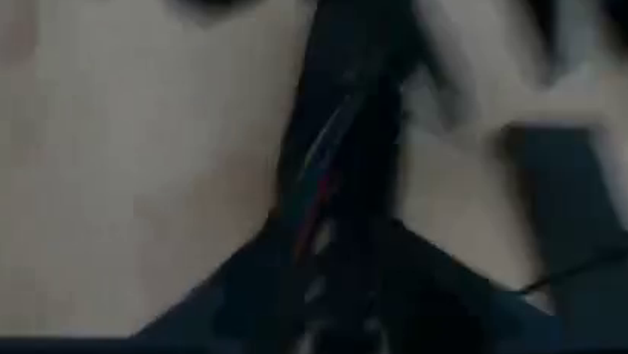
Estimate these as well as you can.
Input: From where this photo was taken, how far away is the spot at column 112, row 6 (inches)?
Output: 11.2
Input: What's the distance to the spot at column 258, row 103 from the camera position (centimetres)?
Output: 27.2
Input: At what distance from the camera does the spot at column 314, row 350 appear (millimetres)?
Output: 204
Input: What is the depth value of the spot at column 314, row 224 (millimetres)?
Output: 231
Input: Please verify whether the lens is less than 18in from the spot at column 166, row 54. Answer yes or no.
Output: Yes
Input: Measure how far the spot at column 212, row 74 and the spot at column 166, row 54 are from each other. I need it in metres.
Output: 0.029
